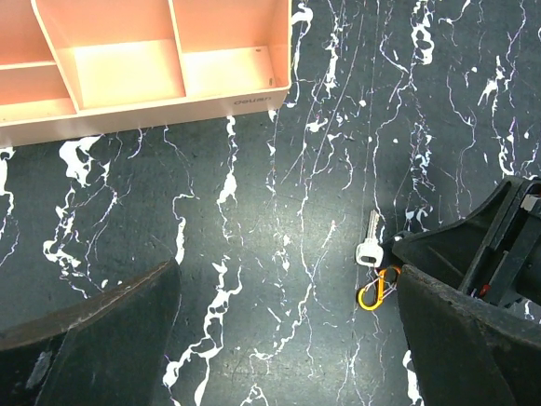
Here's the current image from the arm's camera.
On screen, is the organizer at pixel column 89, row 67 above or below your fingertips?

In the photo, the organizer at pixel column 89, row 67 is above the fingertips.

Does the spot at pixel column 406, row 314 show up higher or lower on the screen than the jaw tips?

In the image, the spot at pixel column 406, row 314 appears lower than the jaw tips.

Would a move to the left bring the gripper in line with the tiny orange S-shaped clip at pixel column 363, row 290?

No.

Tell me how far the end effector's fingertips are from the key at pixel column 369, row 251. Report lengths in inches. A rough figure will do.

8 in away.

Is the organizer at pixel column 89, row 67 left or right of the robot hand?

Should be left.

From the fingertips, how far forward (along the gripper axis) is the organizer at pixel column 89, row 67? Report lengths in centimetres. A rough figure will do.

19 cm along the approach axis.

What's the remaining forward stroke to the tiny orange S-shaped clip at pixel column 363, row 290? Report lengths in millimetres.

About 89 mm, forward only.

